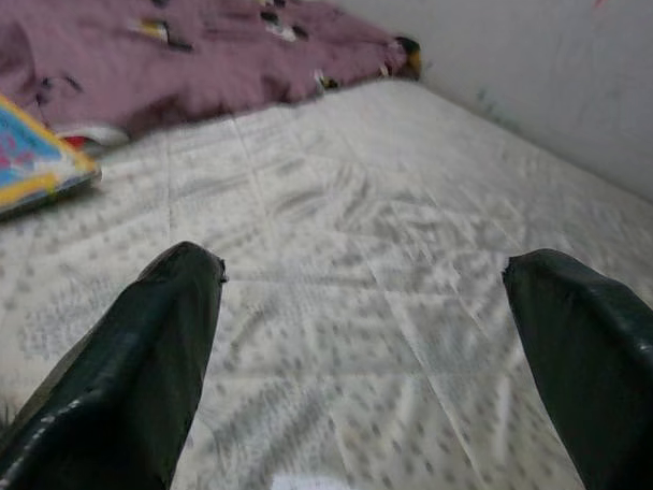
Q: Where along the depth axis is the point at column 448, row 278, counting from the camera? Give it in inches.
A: I'd estimate 19.1 inches.
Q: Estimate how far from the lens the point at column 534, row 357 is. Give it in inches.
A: That's 3.7 inches.
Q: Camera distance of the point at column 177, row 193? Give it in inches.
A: Looks like 17.3 inches.
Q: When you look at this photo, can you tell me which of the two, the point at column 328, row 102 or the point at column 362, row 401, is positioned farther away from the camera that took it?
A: My answer is the point at column 328, row 102.
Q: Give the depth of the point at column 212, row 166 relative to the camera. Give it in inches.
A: 19.8 inches, roughly.
